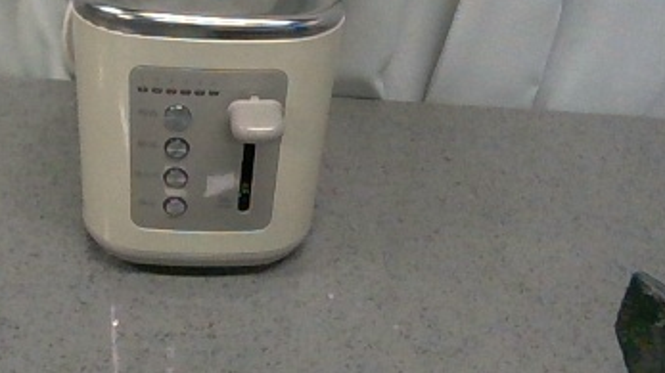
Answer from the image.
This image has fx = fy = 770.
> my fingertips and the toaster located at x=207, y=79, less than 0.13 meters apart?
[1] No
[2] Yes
[1]
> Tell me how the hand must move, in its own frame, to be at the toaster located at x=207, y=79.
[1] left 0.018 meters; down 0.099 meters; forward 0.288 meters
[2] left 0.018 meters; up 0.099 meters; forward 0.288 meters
[1]
